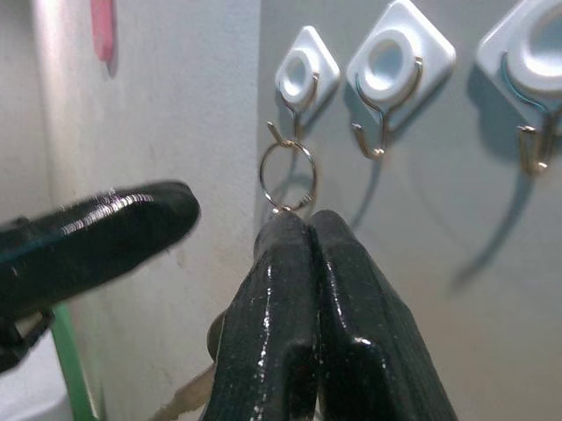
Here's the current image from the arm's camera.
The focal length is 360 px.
<question>How far away from the viewer does the surface at <112, 125> sit? Tell me briefly.</question>
<answer>57.8 cm or so.</answer>
<question>closest to cam between the surface at <432, 79> and the surface at <262, 32>? Tell me briefly.</question>
<answer>The surface at <432, 79>.</answer>
<question>Which object, the surface at <151, 17> or the surface at <52, 257>, has more distance to the camera? Answer in a sentence.</question>
<answer>The surface at <151, 17> is further away.</answer>
<question>Order the surface at <408, 113> and the surface at <289, 189> by distance to the camera: which is closest? Answer in a sentence.</question>
<answer>The surface at <408, 113> is nearer.</answer>
<question>What's the distance between the surface at <262, 32> and the surface at <289, 189>? Tell me briefly.</question>
<answer>Roughly 10.4 cm in a straight line.</answer>
